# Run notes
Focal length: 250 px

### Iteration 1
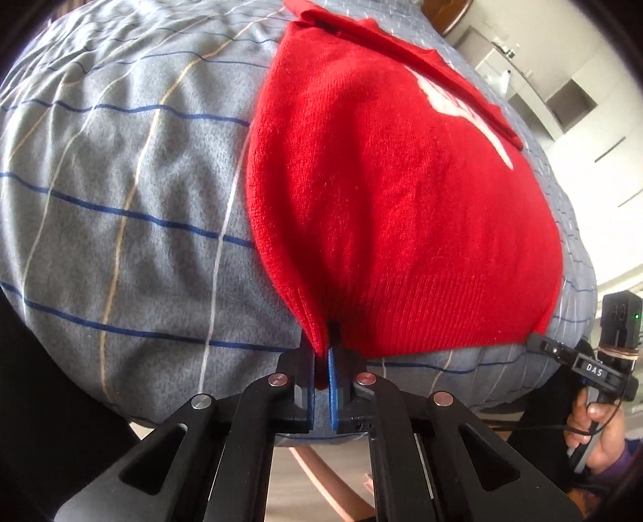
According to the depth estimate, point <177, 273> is nine centimetres from the camera.

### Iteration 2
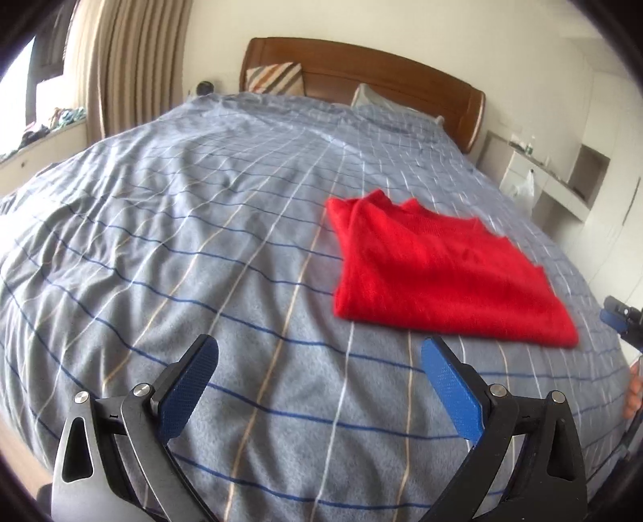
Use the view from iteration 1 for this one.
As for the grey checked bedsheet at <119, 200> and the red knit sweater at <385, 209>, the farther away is the red knit sweater.
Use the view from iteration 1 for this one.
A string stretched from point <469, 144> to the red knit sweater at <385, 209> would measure eleven centimetres.
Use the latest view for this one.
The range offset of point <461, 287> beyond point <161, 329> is seven centimetres.
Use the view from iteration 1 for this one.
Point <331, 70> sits eleven centimetres from the camera.
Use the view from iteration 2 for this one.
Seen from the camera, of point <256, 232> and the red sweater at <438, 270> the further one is point <256, 232>.
